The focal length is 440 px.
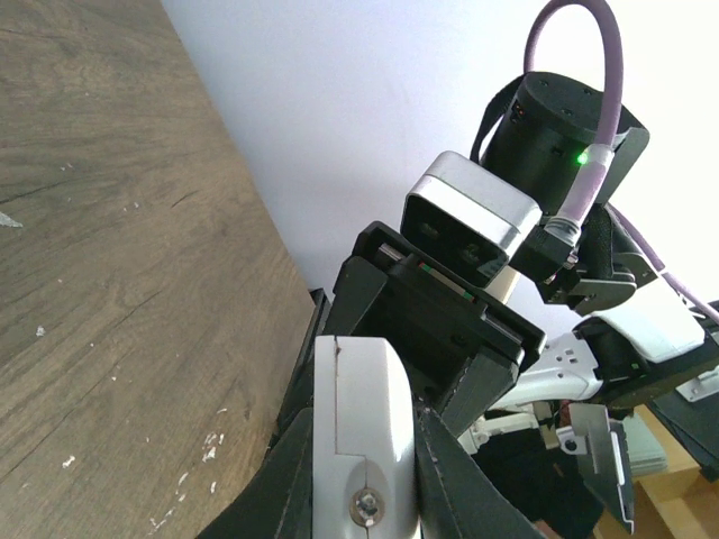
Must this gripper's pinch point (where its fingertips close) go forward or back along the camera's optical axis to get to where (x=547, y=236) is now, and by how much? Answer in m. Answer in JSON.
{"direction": "forward", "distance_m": 0.060}

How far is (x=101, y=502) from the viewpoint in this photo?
0.258 metres

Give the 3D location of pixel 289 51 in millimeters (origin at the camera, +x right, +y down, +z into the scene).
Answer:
(-108, -321, 631)

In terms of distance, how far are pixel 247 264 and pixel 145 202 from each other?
16.9 centimetres

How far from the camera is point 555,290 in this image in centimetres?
27.5

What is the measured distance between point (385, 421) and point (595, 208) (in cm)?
22.6

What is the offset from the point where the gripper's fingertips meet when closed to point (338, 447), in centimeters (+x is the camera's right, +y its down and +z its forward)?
(-0.5, -0.5, -2.0)

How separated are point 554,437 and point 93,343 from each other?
3.050ft

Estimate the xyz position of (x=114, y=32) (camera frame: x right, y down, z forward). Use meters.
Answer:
(-0.255, -0.246, 0.443)

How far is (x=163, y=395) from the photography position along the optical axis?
33.6 cm

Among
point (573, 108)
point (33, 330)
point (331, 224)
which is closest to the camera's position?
point (573, 108)

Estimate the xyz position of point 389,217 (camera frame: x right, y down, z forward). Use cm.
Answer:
(4.1, -9.2, 72.7)

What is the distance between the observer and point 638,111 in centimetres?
62.8

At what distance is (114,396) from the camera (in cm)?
29.2

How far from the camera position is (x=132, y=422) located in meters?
0.299

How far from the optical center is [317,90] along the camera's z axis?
0.652 m

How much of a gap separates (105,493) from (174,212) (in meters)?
0.262

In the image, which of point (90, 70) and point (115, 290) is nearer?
point (115, 290)

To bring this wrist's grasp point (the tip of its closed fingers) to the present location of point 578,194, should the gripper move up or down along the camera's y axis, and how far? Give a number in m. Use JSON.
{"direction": "up", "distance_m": 0.065}

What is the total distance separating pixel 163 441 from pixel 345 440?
0.299m

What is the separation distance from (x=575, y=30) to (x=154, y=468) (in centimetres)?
71.7

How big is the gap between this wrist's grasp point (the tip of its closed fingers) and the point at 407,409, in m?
0.018

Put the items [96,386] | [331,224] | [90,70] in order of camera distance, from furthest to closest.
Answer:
1. [331,224]
2. [90,70]
3. [96,386]

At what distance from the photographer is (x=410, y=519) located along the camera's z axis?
0.243 feet

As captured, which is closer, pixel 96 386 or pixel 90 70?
pixel 96 386

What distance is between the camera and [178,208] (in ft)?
1.454

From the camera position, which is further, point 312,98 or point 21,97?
point 312,98
